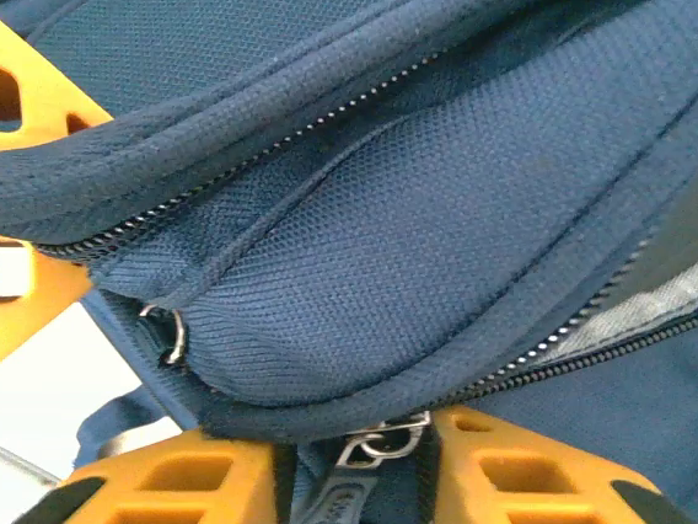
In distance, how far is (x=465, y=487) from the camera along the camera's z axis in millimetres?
62

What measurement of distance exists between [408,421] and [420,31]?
0.189 feet

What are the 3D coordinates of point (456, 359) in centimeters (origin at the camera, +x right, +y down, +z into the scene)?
(1.4, 1.3, 6.4)

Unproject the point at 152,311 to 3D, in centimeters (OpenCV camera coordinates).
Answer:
(-3.0, 0.8, 7.5)

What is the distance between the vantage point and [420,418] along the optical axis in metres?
0.078

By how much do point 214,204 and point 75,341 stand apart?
243 millimetres

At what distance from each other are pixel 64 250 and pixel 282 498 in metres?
0.052

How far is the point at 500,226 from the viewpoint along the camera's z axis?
62 mm

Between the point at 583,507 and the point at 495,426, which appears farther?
the point at 495,426

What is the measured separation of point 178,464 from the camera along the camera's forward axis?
0.072m

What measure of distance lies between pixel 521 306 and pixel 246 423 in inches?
1.68

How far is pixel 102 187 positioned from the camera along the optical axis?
0.201 feet

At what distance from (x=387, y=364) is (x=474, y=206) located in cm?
2.5

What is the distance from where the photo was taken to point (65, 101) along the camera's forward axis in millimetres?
69

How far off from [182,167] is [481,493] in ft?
0.189

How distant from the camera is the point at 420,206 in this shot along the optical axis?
0.215 feet

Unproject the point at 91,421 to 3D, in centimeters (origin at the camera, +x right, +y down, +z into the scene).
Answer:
(-13.6, 8.4, 25.5)

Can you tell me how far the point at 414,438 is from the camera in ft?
0.258

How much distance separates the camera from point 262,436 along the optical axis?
2.92 inches
